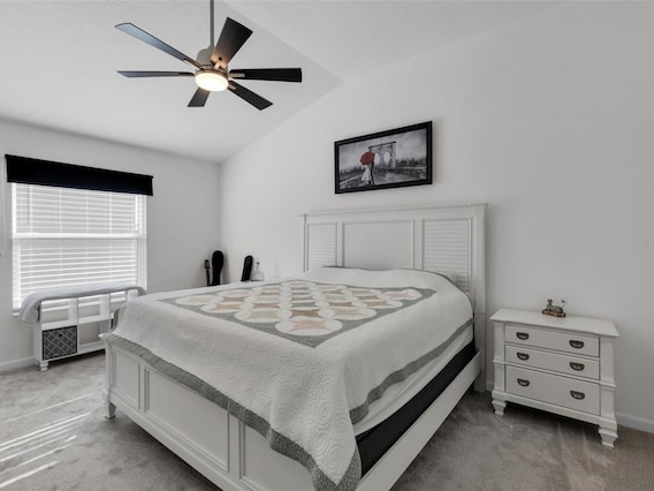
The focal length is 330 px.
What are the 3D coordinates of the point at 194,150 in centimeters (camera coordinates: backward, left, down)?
(-452, 187, -133)

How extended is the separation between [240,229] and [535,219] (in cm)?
372

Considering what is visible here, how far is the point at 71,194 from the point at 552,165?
4.72m

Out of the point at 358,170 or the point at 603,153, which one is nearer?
the point at 603,153

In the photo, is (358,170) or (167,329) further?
(358,170)

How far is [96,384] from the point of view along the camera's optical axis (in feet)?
9.29

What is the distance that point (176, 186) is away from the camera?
4.59m

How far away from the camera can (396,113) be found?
11.1ft

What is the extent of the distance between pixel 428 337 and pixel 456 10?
2.49 meters

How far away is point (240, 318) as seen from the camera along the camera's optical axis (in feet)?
5.68

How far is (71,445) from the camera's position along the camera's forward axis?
6.42 feet

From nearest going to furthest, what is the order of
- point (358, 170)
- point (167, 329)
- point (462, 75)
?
point (167, 329) → point (462, 75) → point (358, 170)

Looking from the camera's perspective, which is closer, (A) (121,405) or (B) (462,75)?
(A) (121,405)

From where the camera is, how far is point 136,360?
6.54 ft

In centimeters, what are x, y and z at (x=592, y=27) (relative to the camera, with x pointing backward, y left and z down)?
(-241, -191, -157)

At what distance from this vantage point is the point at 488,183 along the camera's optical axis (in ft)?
9.36

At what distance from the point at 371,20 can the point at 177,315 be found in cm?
267

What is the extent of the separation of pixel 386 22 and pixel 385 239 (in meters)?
1.90

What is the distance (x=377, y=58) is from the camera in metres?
3.25

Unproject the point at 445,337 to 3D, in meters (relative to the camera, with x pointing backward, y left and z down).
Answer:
(-2.10, -0.75, 0.58)

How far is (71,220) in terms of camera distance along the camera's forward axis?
11.8ft

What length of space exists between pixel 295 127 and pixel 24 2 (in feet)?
8.72

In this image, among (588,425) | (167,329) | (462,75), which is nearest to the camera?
(167,329)
